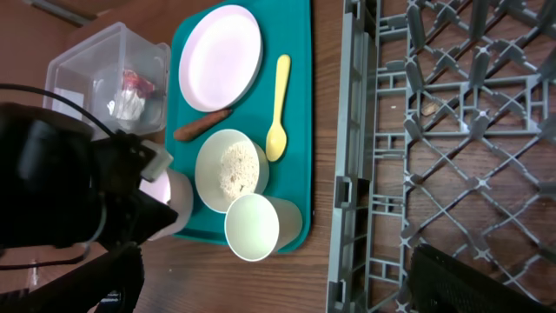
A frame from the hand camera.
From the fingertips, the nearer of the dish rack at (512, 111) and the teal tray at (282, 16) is the dish rack.
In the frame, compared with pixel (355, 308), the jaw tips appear higher.
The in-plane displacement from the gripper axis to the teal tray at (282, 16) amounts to 8 mm to the right and 87 mm up.
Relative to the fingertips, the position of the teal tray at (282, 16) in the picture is higher.
